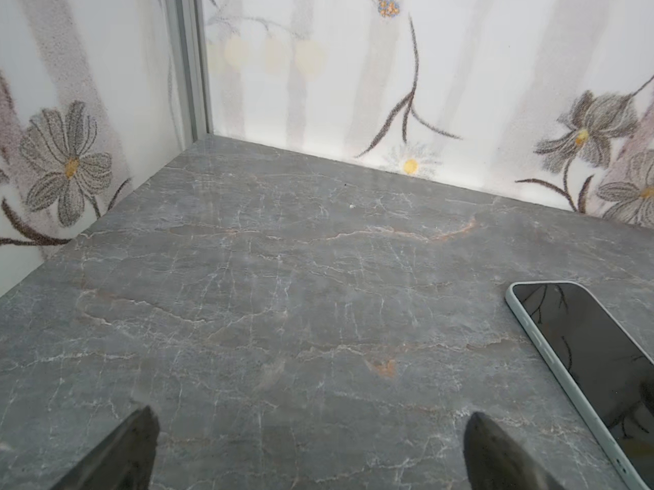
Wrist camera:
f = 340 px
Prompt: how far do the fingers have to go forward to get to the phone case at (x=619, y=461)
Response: 56 millimeters

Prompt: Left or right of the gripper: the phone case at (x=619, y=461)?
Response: Right

